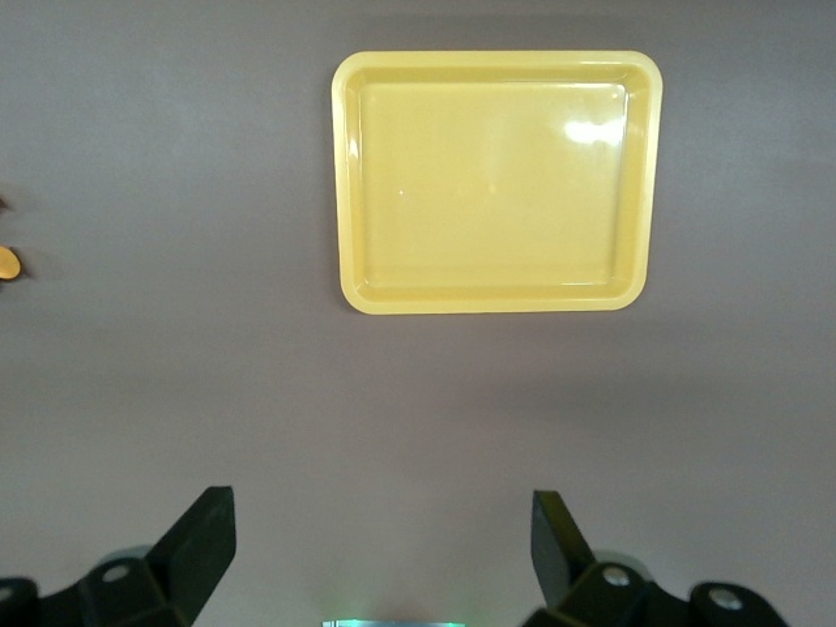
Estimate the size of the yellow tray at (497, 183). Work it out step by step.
Real span ≈ 33.2 cm
Edges: (336, 182), (653, 182)
Span in the image = 653 - 336 = 317 px
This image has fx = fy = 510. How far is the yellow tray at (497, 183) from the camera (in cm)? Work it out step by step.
Distance from the camera = focal length × real span / span in the image = 510 × 33.2 / 317 = 53.4 cm
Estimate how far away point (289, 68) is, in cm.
51.8
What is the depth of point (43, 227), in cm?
54.8
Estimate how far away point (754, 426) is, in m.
0.624
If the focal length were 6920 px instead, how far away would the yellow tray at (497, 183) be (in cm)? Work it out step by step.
Distance from the camera = focal length × real span / span in the image = 6920 × 33.2 / 317 = 724.7 cm
